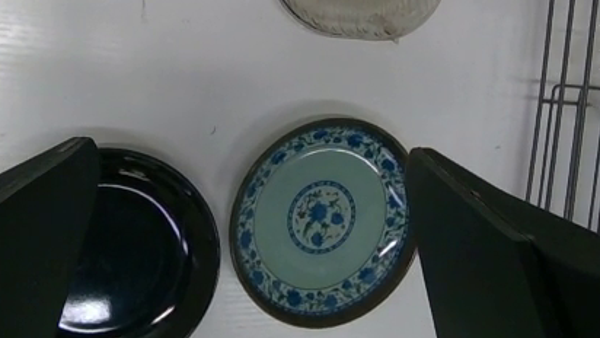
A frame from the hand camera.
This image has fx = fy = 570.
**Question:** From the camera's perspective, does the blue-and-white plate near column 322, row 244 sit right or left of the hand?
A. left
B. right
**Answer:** B.

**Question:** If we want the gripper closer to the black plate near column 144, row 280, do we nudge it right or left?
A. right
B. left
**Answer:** B.

